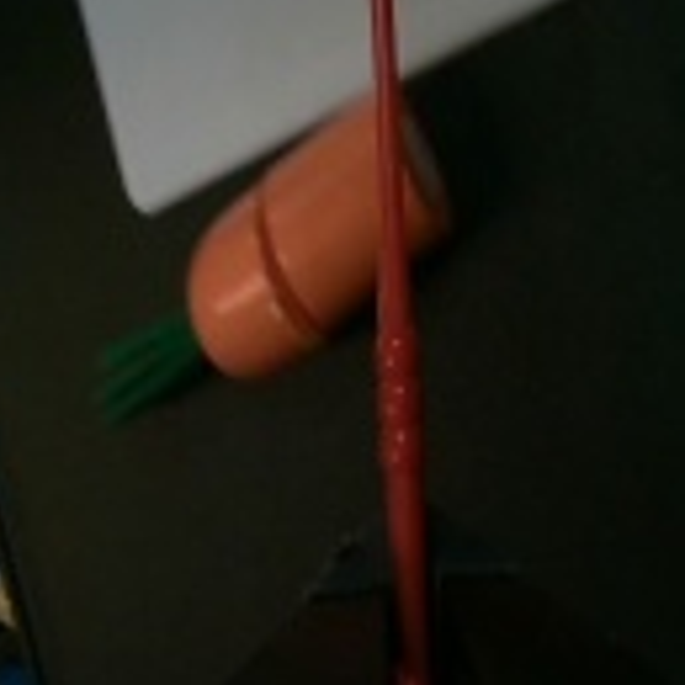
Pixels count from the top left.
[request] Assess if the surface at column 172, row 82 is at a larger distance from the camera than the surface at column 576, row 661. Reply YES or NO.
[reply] YES
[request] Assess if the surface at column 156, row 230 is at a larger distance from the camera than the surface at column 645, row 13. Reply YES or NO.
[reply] YES
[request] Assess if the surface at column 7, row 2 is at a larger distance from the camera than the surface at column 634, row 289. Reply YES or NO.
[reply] YES
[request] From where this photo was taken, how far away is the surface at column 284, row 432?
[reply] Roughly 10.4 in from the viewpoint.
